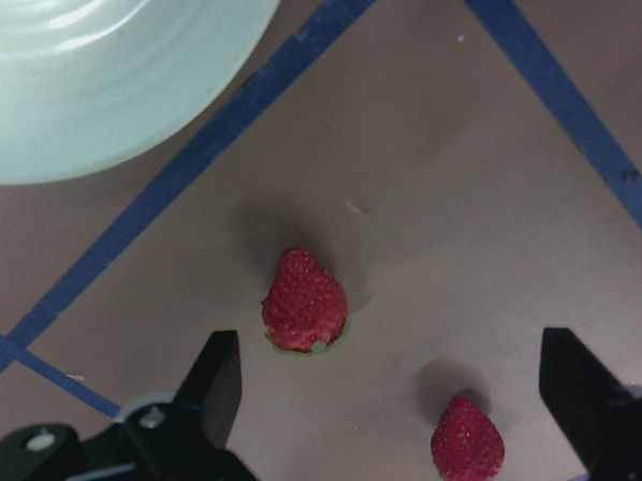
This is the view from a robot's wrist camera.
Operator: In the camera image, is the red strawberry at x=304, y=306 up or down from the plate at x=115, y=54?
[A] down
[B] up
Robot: [A] down
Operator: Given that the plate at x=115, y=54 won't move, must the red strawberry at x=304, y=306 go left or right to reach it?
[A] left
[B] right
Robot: [A] left
